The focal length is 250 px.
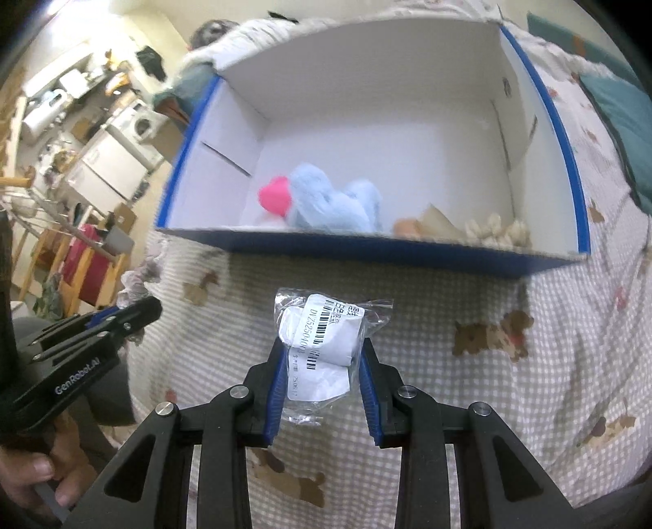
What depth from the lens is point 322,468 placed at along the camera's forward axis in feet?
0.522

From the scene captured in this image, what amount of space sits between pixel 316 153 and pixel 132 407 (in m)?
0.435

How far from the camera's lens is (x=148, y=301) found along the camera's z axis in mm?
152

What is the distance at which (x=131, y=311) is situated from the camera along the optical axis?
13.1cm

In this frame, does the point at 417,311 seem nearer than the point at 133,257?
Yes

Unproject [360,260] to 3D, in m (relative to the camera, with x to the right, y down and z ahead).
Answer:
(0.034, -0.020, 0.235)

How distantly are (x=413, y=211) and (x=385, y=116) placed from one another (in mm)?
139

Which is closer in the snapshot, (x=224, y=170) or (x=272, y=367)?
(x=272, y=367)

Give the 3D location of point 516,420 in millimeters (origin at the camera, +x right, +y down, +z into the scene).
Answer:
(139, 100, 120)

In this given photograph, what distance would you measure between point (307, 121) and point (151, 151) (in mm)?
2848

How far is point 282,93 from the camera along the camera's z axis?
0.275 m

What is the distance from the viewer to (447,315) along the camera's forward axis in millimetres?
188

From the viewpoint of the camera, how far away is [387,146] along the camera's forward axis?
0.251 metres

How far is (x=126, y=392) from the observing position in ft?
0.836

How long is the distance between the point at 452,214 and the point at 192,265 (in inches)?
12.64

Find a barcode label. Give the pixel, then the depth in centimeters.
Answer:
(326, 334), 11.3 centimeters

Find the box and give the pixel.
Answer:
[571, 163]

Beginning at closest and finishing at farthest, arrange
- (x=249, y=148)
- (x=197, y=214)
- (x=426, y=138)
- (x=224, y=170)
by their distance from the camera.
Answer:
(x=426, y=138) < (x=197, y=214) < (x=224, y=170) < (x=249, y=148)

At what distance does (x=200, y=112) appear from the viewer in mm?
228
